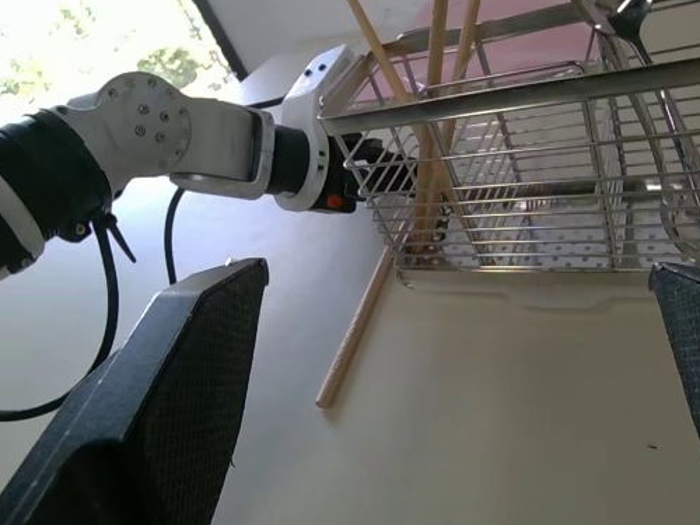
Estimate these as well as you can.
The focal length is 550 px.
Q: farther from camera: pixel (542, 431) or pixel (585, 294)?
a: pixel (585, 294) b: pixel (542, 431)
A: a
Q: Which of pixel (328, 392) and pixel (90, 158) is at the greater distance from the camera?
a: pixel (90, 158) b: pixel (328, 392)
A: b
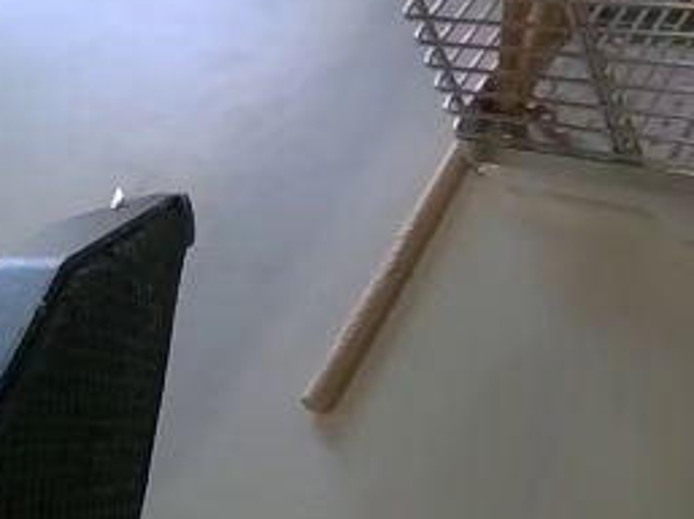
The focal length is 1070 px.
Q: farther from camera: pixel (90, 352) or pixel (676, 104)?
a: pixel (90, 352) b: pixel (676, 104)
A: b
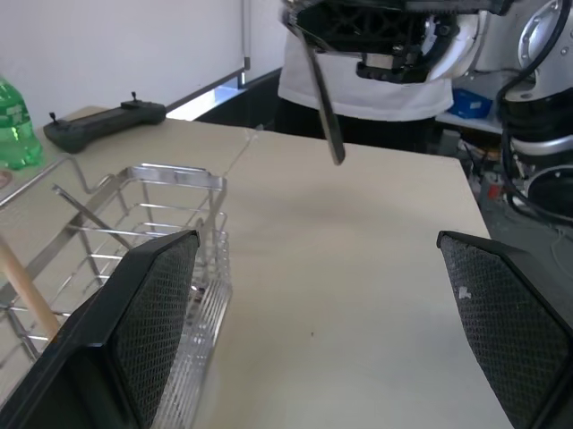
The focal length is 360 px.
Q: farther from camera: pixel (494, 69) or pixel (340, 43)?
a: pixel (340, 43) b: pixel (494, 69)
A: b
